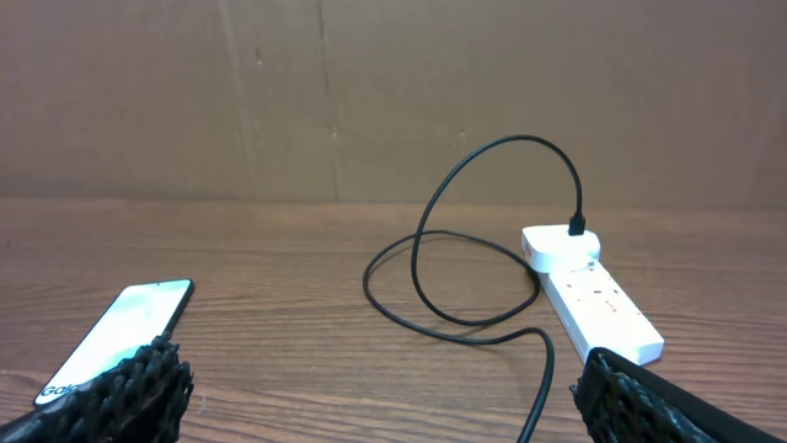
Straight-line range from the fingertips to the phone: 15.4 inches.
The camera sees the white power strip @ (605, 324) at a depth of 13.0 inches.
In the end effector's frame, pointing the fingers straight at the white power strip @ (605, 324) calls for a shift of 7.1 inches to the right and 5.7 inches down.
